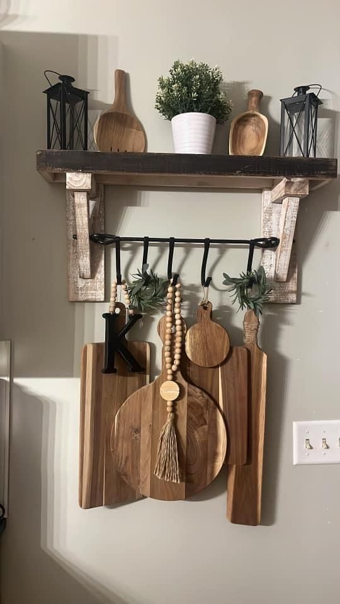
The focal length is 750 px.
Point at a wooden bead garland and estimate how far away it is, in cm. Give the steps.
Position in the image: (171, 388)
Edges: (167, 479), (171, 280)
Apparent span = sqrt((171 - 167)^2 + (479 - 280)^2) = 199 px
Real span ≈ 49.2 cm
Distance from the camera = focal length * real span / apparent span = 750 * 49.2 / 199 = 185.4 cm
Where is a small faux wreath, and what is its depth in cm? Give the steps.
Position in the image: (249, 290)
Edges: (223, 272), (264, 302)
Apparent span = sqrt((264 - 223)^2 + (302 - 272)^2) = 51 px
Real span ≈ 12.7 cm
Distance from the camera = focal length * real span / apparent span = 750 * 12.7 / 51 = 186.8 cm
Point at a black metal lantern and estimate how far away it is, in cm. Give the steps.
Position in the image: (66, 114)
Edges: (63, 75), (69, 148)
Apparent span = sqrt((69 - 63)^2 + (148 - 75)^2) = 73 px
Real span ≈ 18.0 cm
Distance from the camera = focal length * real span / apparent span = 750 * 18.0 / 73 = 184.9 cm
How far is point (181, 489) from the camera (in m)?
1.867
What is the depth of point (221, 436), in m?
1.874
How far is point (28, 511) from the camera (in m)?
1.905
